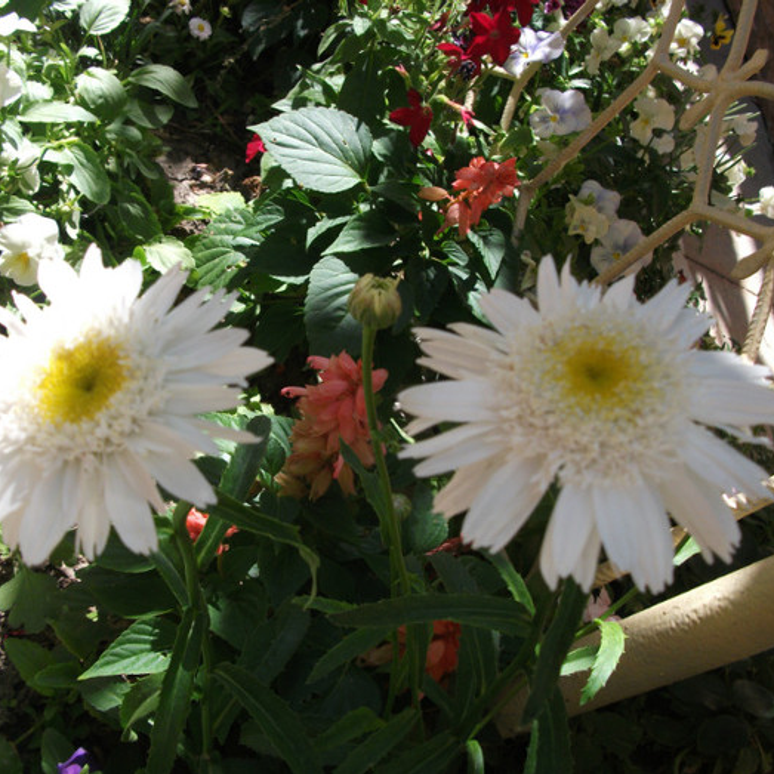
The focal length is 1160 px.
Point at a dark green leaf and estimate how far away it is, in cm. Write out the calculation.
Pixel: (438, 611)
Edge pixels: (329, 616), (526, 611)
Span in pixels = sqrt((526 - 329)^2 + (616 - 611)^2) = 197 px
Actual span ≈ 5.4 cm
Distance = focal length * actual span / span in pixels = 1160 * 5.4 / 197 = 31.8 cm
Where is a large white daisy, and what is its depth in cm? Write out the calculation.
Pixel: (589, 425)
Edge pixels: (406, 389), (764, 472)
Span in pixels = sqrt((764 - 406)^2 + (472 - 389)^2) = 367 px
Actual span ≈ 9.1 cm
Distance = focal length * actual span / span in pixels = 1160 * 9.1 / 367 = 28.8 cm
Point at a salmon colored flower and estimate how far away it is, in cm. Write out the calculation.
Pixel: (329, 426)
Edge pixels: (310, 496), (348, 354)
Span in pixels = sqrt((348 - 310)^2 + (496 - 354)^2) = 147 px
Actual span ≈ 5.3 cm
Distance = focal length * actual span / span in pixels = 1160 * 5.3 / 147 = 41.8 cm
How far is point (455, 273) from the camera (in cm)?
51.8
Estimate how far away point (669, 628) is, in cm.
42.2
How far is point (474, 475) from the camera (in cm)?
29.0
